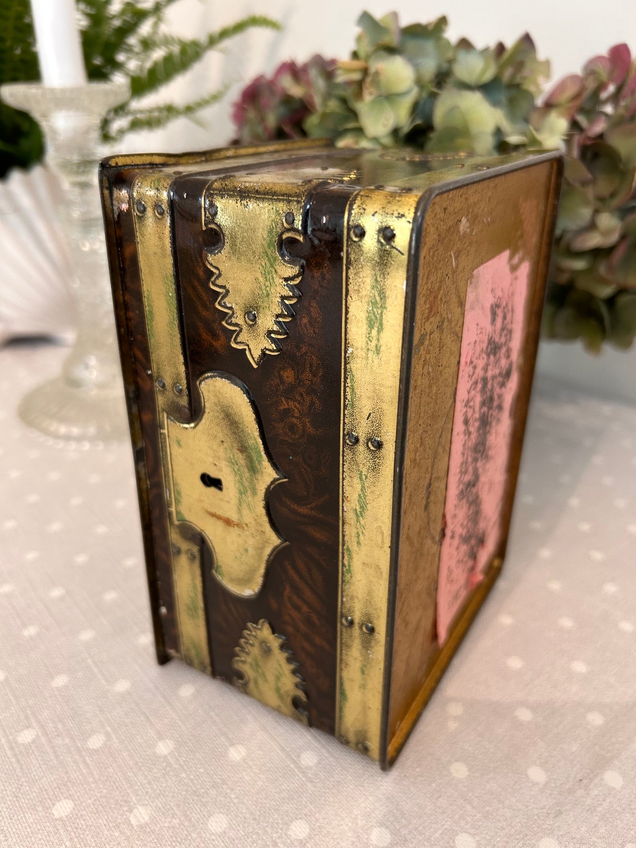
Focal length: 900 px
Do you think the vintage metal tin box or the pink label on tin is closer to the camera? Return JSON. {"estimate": "vintage metal tin box"}
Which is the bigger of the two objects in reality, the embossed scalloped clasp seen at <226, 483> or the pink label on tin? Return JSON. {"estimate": "pink label on tin"}
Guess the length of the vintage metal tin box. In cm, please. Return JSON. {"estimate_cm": 15.3}
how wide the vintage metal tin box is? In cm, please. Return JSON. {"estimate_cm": 10.5}
